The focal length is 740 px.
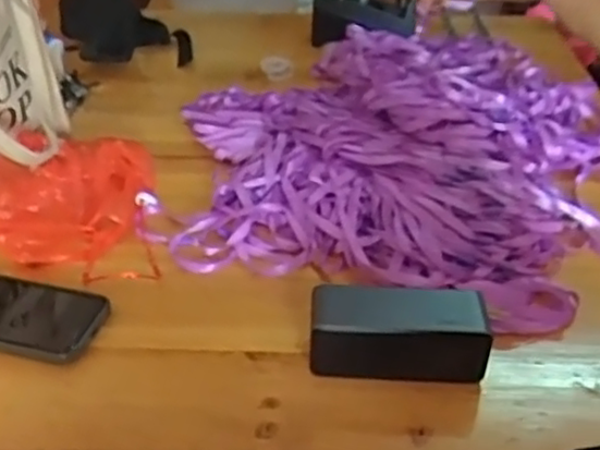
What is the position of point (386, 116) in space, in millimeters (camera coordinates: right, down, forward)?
(90, -114, 778)

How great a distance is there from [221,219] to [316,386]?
0.216 m

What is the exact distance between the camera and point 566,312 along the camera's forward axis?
2.035ft

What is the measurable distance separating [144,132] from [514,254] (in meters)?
0.463

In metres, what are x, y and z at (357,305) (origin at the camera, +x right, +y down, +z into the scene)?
(0.043, 0.060, 0.550)

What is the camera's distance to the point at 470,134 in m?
0.760

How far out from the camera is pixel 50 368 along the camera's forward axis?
556 mm

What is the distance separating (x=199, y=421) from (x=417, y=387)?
0.164 metres

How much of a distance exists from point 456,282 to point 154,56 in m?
0.604

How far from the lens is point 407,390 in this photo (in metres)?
0.556

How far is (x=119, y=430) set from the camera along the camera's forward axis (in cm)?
51.3

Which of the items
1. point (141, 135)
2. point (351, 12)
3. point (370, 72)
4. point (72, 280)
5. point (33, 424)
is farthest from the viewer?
point (351, 12)

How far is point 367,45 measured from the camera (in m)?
1.042

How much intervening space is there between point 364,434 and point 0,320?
465mm

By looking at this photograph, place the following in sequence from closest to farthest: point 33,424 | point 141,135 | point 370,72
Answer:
point 33,424, point 370,72, point 141,135

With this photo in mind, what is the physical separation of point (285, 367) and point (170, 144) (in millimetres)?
378

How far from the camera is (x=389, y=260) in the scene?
663 mm

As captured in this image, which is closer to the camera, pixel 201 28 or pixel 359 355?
pixel 359 355

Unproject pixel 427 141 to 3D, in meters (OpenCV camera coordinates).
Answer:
(0.128, -0.084, 0.745)

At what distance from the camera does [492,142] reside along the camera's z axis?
2.515 feet

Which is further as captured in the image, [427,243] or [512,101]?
[512,101]

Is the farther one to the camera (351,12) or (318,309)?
(351,12)

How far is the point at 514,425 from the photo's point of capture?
1.752 ft
